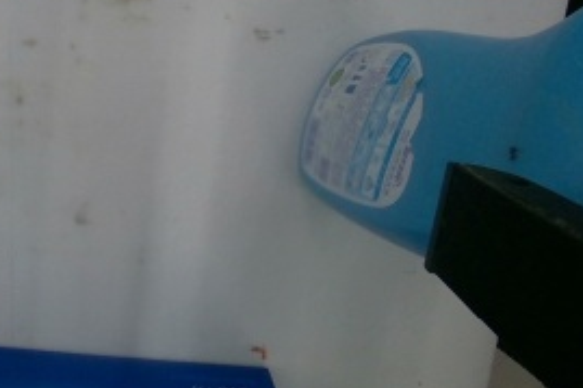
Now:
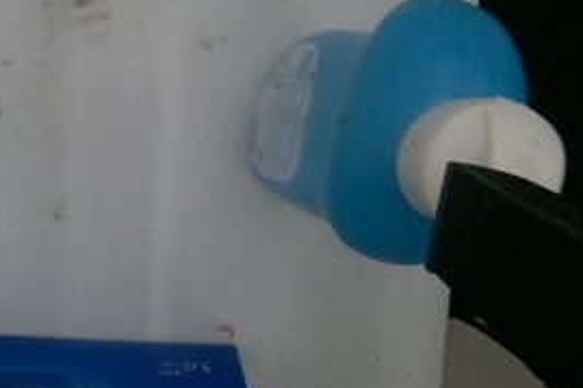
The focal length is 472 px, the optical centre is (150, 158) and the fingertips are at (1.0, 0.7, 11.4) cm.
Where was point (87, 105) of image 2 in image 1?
[121, 96]
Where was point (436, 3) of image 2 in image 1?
out of view
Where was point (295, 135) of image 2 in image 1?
[394, 155]
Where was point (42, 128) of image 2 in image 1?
[67, 121]
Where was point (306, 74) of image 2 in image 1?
[406, 82]
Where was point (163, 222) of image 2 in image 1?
[197, 231]
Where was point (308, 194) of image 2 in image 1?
[417, 227]
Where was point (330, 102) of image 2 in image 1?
[465, 123]
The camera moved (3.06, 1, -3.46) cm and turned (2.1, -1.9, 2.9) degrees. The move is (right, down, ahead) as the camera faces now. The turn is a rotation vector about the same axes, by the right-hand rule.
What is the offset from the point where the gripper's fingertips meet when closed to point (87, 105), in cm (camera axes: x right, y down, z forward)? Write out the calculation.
Same point in image 1: (121, 96)
Lens distortion: small
Without the rotation = (121, 96) rotated by (-2.1, 1.9, -2.9) degrees = (134, 115)
Disparity in x = 134 - 87 = 47 px
Pixels from centre = 134 - 150 = -16 px
Depth = (focal length * move right - pixels from centre * move ahead) / disparity = (472 * 3.06 - (-16) * (-3.46)) / 47 = (1444.32 - 55.36) / 47 = 1388.96 / 47 = 29.6 cm
Right of the camera = (x - centre x) * depth / focal length = (87 - 150) * 29.6 / 472 = -4.0 cm
Down from the camera = (y - centre y) * depth / focal length = (105 - 158) * 29.6 / 472 = -3.3 cm
Offset = (right, down, depth) - fingertips = (-4.0, -3.3, 29.6) - (1.0, 0.7, 11.4) = (-5.0, -4.0, 18.2) cm
Between the fingers? no
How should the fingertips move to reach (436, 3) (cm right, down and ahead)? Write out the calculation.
Same point in image 1: out of view, so can't triangulate
Depth by eye ~ 14.1 cm
Right of the camera ~ 8.7 cm
Down from the camera ~ -4.7 cm
Offset = (right, down, depth) - fingertips = (8.7, -4.7, 14.1) - (1.0, 0.7, 11.4) = (7.7, -5.4, 2.7) cm
Between the fingers? no
